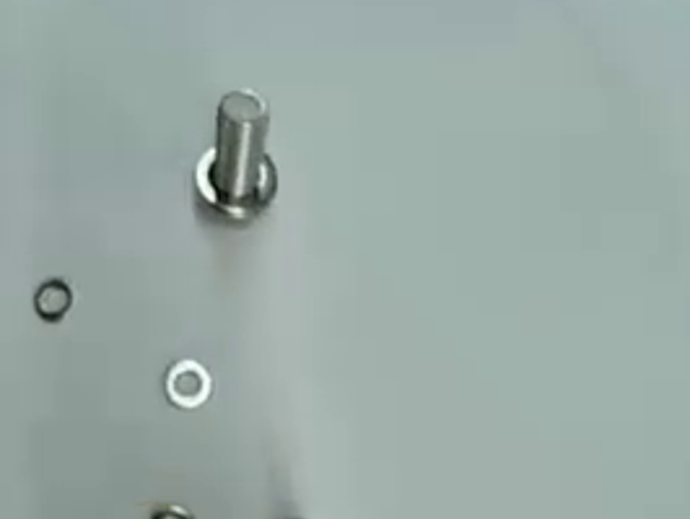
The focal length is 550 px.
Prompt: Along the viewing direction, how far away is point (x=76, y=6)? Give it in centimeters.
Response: 28.6 cm

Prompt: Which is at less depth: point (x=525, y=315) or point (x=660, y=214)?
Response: point (x=525, y=315)

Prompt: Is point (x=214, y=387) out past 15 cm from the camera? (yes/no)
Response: yes

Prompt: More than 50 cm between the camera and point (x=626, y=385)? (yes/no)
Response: no

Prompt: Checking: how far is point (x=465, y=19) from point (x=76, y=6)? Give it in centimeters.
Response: 25.2 cm

